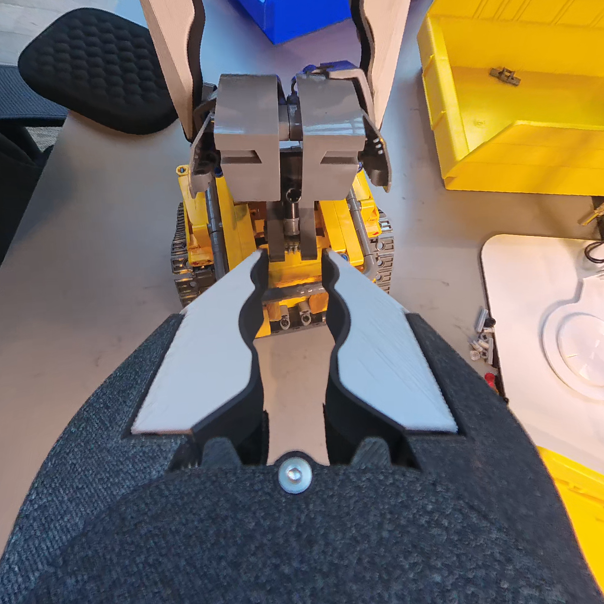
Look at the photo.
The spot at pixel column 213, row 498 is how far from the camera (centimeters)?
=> 5.1 cm
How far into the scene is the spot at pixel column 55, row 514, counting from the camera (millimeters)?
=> 52 mm
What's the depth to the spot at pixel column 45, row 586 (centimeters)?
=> 4.3 cm
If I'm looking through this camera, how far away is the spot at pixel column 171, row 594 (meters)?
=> 0.042 m
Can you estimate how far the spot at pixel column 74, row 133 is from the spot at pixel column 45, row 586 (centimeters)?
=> 38.7 cm
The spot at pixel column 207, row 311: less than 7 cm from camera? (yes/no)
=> No
